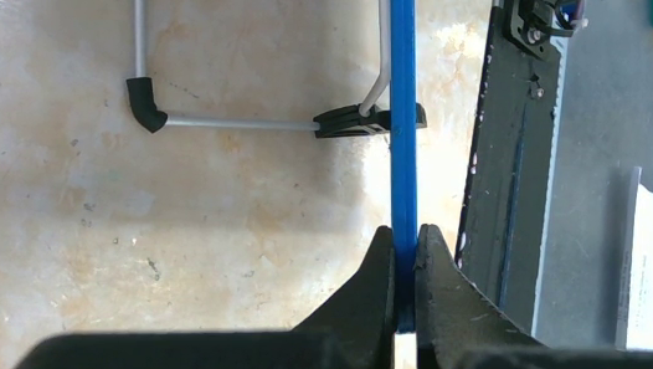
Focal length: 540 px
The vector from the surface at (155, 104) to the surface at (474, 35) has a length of 27.7 cm.
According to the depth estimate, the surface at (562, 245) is 51.3 cm from the camera.
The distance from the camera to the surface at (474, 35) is 43.4 cm.
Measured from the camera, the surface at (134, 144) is 26.3 cm away.
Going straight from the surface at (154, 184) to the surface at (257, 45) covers 9.5 cm.
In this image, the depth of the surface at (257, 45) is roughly 30.3 cm.
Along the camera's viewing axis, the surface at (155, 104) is 26.9 cm out.
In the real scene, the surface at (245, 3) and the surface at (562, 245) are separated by 38.8 cm, point to point.
